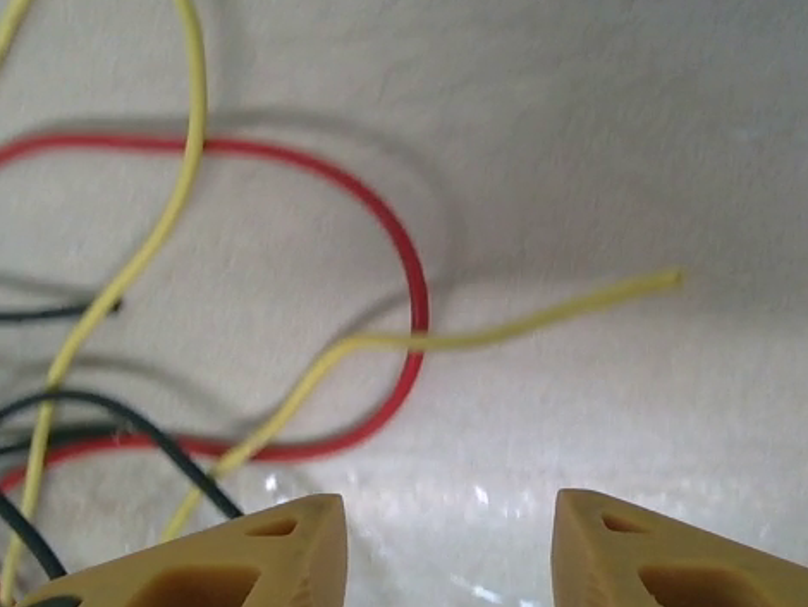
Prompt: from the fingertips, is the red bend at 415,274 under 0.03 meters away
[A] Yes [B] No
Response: B

